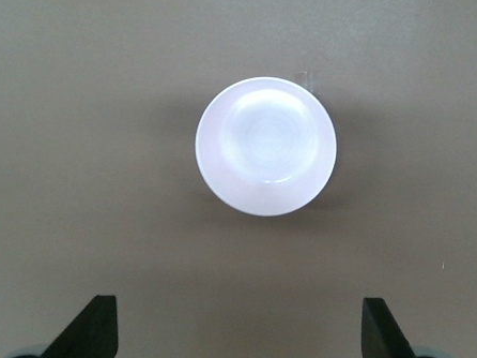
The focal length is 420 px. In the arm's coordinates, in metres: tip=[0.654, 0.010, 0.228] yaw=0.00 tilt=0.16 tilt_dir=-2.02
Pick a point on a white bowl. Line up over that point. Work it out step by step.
White bowl: at (265, 137)
Where the gripper would land: (273, 157)
Offset right in the image ≈ -0.008 m
Offset up in the image ≈ 0.018 m
Image right, in the arm's axes = (cos(yaw), sin(yaw)) = (cos(0.00), sin(0.00)) = (1.000, 0.000)
Image up, in the arm's axes = (-sin(yaw), cos(yaw)) = (0.000, 1.000)
Move = offset right × image right + offset up × image up = -0.008 × (1.000, 0.000) + 0.018 × (0.000, 1.000) = (-0.008, 0.018) m
New position = tip + move = (0.654, 0.010) + (-0.008, 0.018) = (0.646, 0.028) m
Length of the move = √((-0.008)² + 0.018²) = 0.01970 m
Lined up already (within 0.02 m)? 0.01970 < 0.02, so yes
